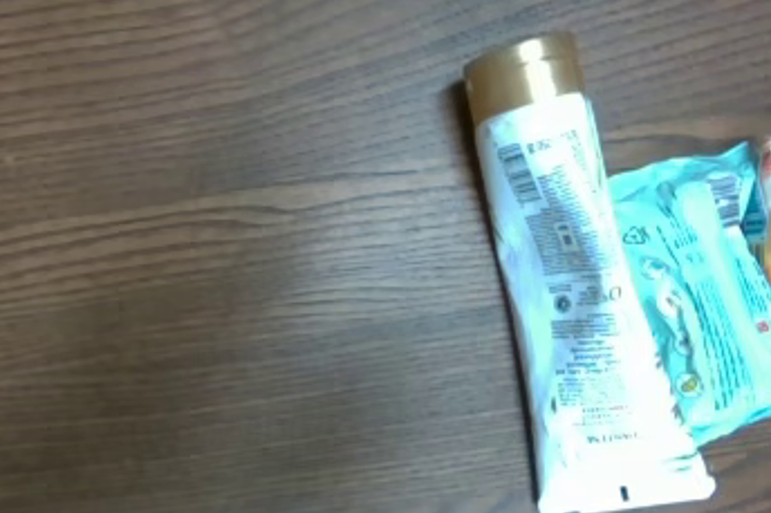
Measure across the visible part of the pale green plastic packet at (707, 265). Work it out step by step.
Physical size ≈ 12.1 cm
Edge pixels: (675, 160), (754, 419)
Size in the image = √((754 - 675)² + (419 - 160)²) = 271 px
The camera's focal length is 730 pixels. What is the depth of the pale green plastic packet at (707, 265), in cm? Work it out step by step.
Depth = focal length · physical size / size in the image = 730 · 12.1 / 271 = 32.6 cm
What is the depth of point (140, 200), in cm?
33.6
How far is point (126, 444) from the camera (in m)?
0.35
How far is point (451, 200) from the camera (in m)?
0.34
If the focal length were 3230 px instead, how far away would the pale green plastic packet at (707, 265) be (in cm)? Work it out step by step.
Depth = focal length · physical size / size in the image = 3230 · 12.1 / 271 = 144.2 cm
